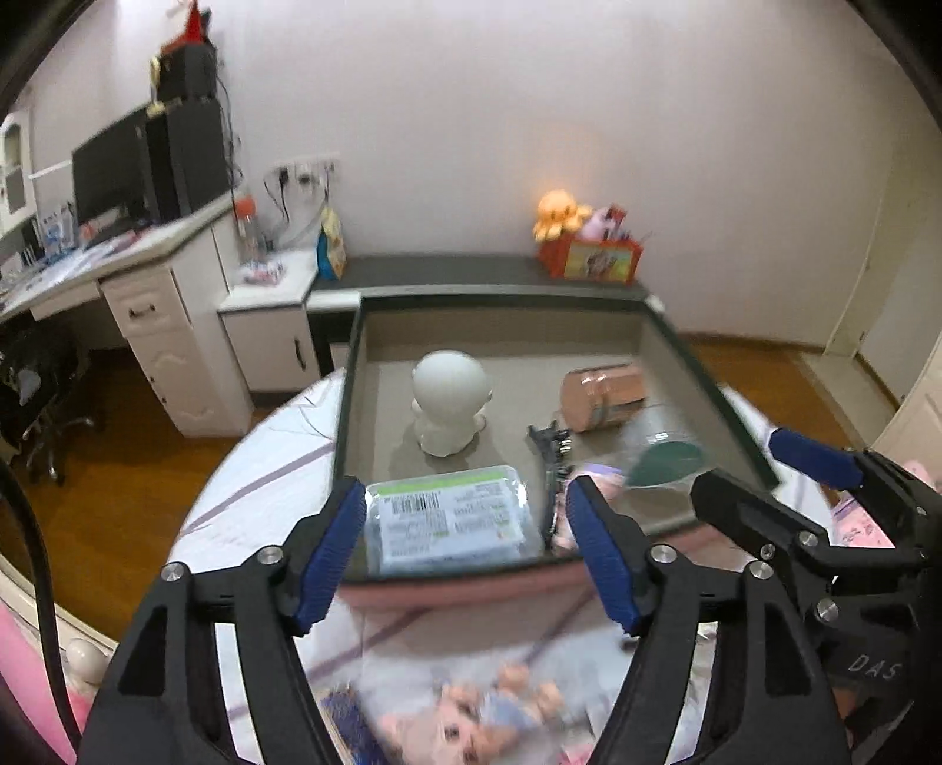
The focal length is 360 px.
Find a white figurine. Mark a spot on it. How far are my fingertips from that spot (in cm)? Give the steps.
Where the fingertips would meet: at (462, 482), depth ≈ 13.1 cm
White figurine: at (449, 381), depth ≈ 20.6 cm
Forward = object depth - fingertip depth = 20.6 - 13.1 = 7.5 cm
Right of the fingertips ≈ -0.7 cm
Down from the fingertips ≈ -3.9 cm
Distance = √(forward² + right² + down²) = √(7.5² + (-0.7)² + (-3.9)²) = 8.5 cm
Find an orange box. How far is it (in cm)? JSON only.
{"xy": [567, 256], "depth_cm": 108.2}
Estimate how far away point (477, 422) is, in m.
0.236
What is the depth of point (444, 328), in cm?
31.3
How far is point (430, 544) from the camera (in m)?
0.162
